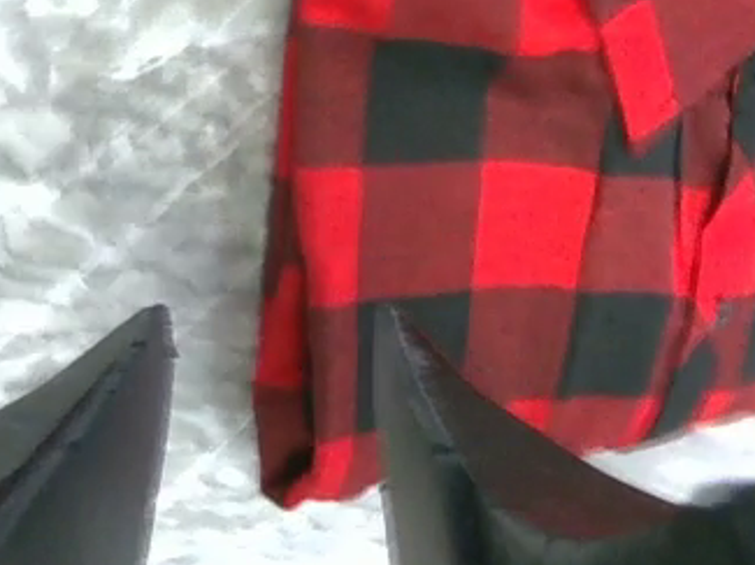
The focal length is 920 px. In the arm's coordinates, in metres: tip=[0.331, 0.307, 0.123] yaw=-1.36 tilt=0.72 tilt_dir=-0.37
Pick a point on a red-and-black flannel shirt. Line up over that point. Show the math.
Red-and-black flannel shirt: pixel (621, 152)
Where the gripper would land: (101, 176)
Offset right in the picture ≈ 0.146 m
Offset up in the picture ≈ 0.002 m
Picture right, in the arm's axes = (cos(yaw), sin(yaw)) = (cos(-1.36), sin(-1.36)) = (0.209, -0.978)
Picture up, in the arm's axes = (-sin(yaw), cos(yaw)) = (0.978, 0.209)
Move = offset right × picture right + offset up × picture up = 0.146 × (0.209, -0.978) + 0.002 × (0.978, 0.209) = (0.032, -0.142) m
Goal = tip + move = (0.331, 0.307) + (0.032, -0.142) = (0.363, 0.165) m
Distance to move = √(0.032² + (-0.142)²) = 0.146 m
Lined up before the move (within 0.02 m)? 0.146 ≥ 0.02, so no
